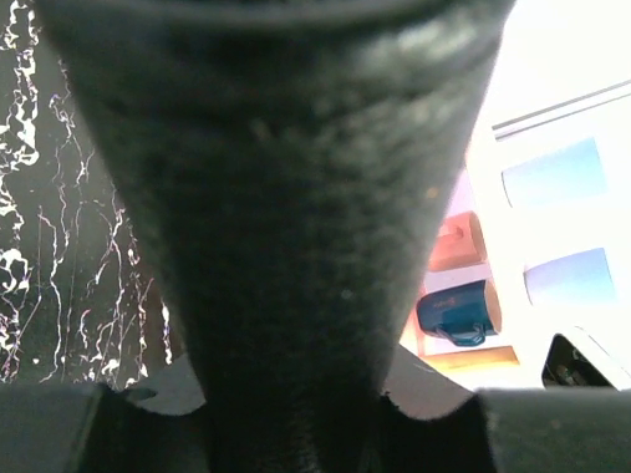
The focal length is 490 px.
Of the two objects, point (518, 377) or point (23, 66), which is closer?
point (23, 66)

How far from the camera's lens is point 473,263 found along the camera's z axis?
2.371ft

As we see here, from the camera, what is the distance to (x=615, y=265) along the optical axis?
731 mm

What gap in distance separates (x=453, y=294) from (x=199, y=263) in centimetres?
71.9

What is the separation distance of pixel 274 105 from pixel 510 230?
0.713 meters

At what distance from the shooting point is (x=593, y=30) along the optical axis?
702 mm

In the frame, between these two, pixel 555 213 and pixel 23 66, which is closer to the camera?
pixel 23 66

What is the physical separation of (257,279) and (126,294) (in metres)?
0.555

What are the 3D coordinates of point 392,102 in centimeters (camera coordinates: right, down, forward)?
(0.6, -1.1, 3.9)

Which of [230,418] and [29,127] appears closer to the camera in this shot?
[230,418]

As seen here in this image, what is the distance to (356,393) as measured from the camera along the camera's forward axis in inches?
2.72

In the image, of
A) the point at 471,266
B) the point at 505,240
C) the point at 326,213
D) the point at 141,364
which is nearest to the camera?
the point at 326,213

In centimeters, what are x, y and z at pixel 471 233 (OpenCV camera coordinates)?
(22.6, -0.5, 70.8)

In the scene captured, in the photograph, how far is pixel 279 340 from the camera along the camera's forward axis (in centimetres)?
5.6

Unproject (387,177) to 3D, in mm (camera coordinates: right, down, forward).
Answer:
(6, -5, 44)

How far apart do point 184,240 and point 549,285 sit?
705 millimetres

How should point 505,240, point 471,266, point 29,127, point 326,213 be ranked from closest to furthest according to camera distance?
point 326,213 → point 29,127 → point 505,240 → point 471,266

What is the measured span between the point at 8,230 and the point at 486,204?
52.9 cm

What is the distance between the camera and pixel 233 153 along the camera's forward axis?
4.0 cm

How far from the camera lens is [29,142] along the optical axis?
50.2 cm

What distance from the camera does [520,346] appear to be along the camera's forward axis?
23.53 inches

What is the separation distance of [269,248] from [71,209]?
54.6 cm

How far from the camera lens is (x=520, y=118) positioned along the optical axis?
0.851m
